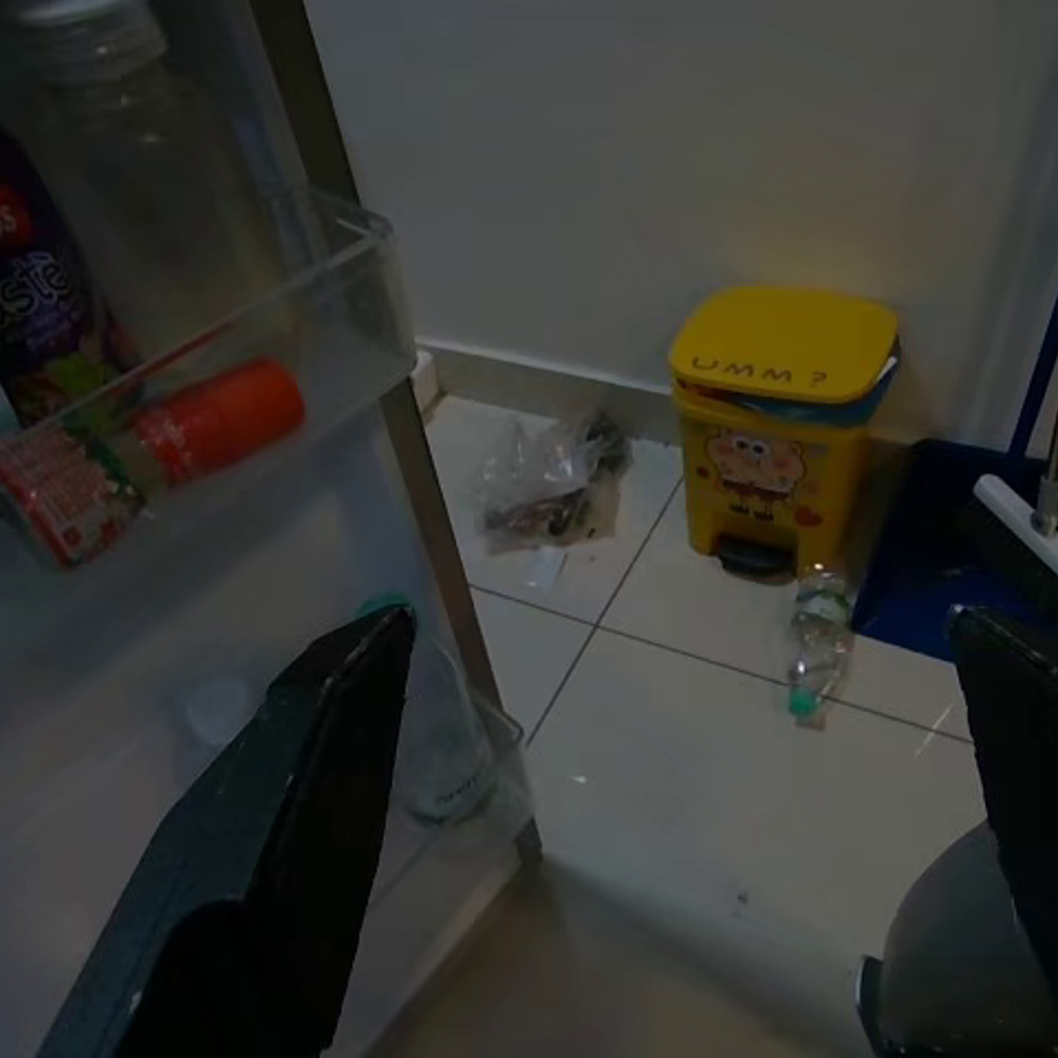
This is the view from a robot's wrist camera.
[request] If a portrait-mode effect kept the foreground crisp and blurred the background, which of the white cap located at (78, 42) or the bottle located at (823, 600) would end up blurrier?
A. the white cap
B. the bottle
[reply] B. the bottle
[request] After rotating the image 360 degrees, is the white cap located at (78, 42) on the right or left of the bottle located at (823, 600)?
A. right
B. left
[reply] B. left
[request] If tape were laid horizontally from the left edge of the picture, which would it reach using less tape, the bottle located at (823, 600) or the white cap located at (78, 42)?
A. the bottle
B. the white cap
[reply] B. the white cap
[request] Which direction should the bottle located at (823, 600) be pushed, toward the camera or away from the camera, so it ends up the same distance from the lens as the white cap located at (78, 42)?
A. toward the camera
B. away from the camera
[reply] A. toward the camera
